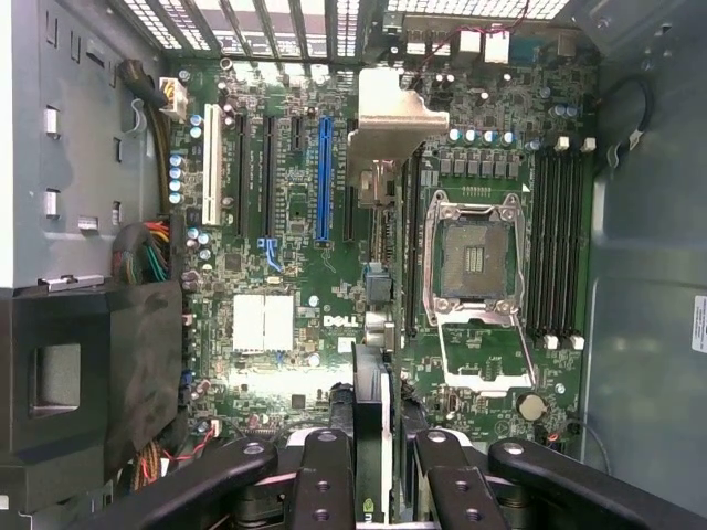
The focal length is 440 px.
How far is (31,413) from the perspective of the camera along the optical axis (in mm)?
192

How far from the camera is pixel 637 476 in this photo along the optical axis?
0.27 m

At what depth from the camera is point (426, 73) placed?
1.057 ft

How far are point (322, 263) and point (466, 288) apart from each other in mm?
111

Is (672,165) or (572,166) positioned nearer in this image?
(672,165)

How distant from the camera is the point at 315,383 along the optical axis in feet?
1.09

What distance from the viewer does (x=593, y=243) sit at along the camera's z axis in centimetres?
33.2

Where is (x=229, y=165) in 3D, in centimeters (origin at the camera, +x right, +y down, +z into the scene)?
(-9.2, -7.8, 32.3)

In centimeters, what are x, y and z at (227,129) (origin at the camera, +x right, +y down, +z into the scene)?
(-9.3, -10.4, 32.0)

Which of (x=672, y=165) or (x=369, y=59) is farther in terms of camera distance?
(x=369, y=59)

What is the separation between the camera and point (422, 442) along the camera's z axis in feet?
0.34

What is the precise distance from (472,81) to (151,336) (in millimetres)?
285

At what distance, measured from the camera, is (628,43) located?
0.864 ft

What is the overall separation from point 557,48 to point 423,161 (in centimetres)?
12.7

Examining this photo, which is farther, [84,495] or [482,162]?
[482,162]

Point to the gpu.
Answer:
(389, 123)

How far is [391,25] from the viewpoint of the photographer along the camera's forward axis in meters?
0.30

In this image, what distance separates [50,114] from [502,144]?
285mm
